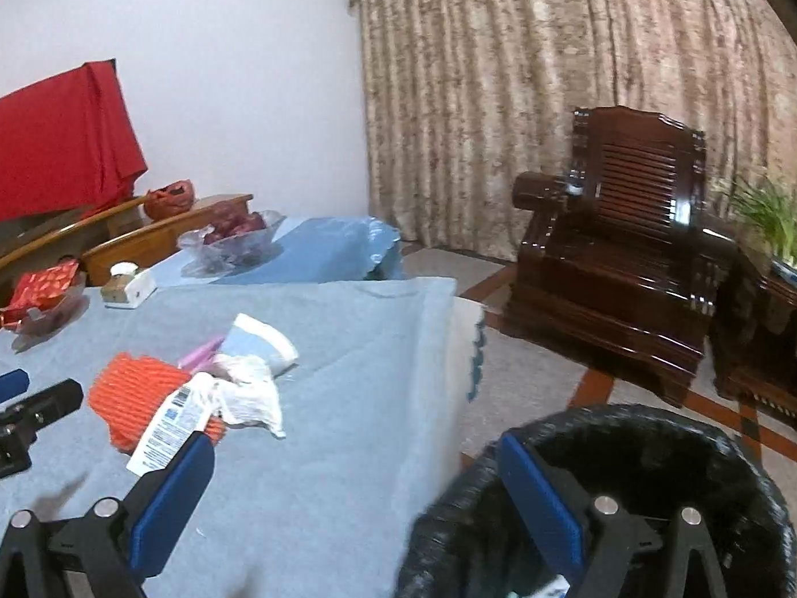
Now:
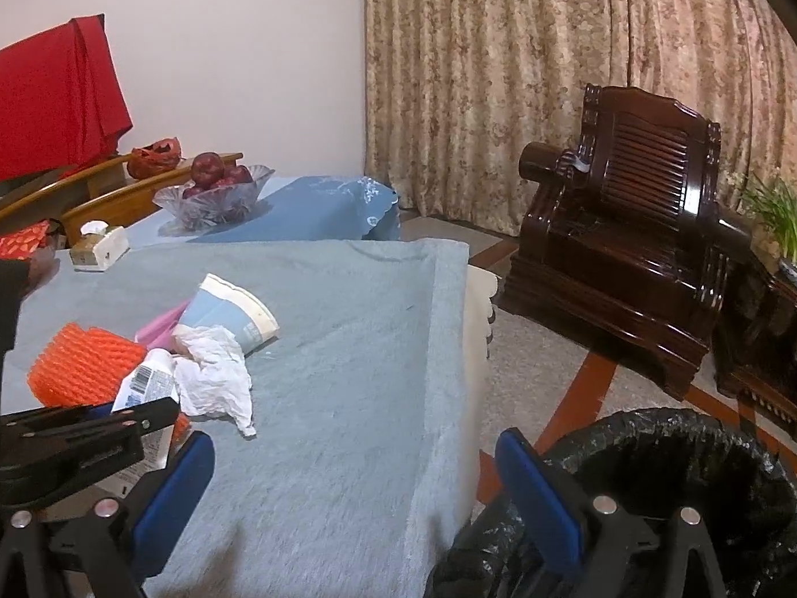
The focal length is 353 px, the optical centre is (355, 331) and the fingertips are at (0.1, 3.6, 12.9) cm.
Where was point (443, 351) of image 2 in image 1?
[426, 371]
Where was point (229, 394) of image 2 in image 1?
[263, 406]
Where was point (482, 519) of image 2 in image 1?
[451, 487]
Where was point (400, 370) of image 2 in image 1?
[394, 387]
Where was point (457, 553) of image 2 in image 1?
[430, 511]
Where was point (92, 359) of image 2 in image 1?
[143, 381]
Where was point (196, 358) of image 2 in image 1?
[235, 379]
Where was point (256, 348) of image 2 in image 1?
[281, 372]
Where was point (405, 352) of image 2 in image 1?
[398, 373]
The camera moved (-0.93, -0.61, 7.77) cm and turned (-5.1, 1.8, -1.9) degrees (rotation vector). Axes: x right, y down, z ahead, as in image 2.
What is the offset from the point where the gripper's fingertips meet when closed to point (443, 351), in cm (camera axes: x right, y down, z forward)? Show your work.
Match in image 1: (426, 371)
Lens distortion: small
With the camera's turn undone = (426, 371) rotated by (5.1, -1.8, 1.9) degrees = (413, 341)
Parallax in x = 413 - 443 = -30 px
Pixels from centre = 413 - 355 = 58 px
Depth = (focal length · move right - pixels from centre · move ahead) / parallax = (353 · (-0.93) - 58 · 7.77) / (-30) = (-328.29 - 450.66) / (-30) = -778.95 / (-30) = 26.0 cm
Right of the camera = (x - centre x) · depth / focal length = (443 - 355) · 26.0 / 353 = 6.5 cm
Down from the camera = (y - centre y) · depth / focal length = (351 - 331) · 26.0 / 353 = 1.5 cm
From the fingertips = (right, down, depth) - fingertips = (6.5, 1.5, 26.0) - (0.1, 3.6, 12.9) = (6.4, -2.1, 13.1) cm
Would the fingertips close on that exact spot? no
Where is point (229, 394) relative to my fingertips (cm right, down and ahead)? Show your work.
Match in image 1: (263, 406)
Lens distortion: small
With the camera's turn undone = (263, 406) rotated by (5.1, -1.8, 1.9) degrees = (251, 371)
Parallax in y = 371 - 394 = -23 px
Pixels from centre = 371 - 331 = 40 px
Depth = (focal length · move down - pixels from centre · move ahead) / parallax = (353 · (-0.61) - 40 · 7.77) / (-23) = (-215.33 - 310.8) / (-23) = -526.13 / (-23) = 22.9 cm
Right of the camera ≈ -8.7 cm
Down from the camera ≈ 4.3 cm
From the fingertips = (right, down, depth) - fingertips = (-8.7, 4.3, 22.9) - (0.1, 3.6, 12.9) = (-8.8, 0.7, 10.0) cm
Would the fingertips close on that exact spot? no
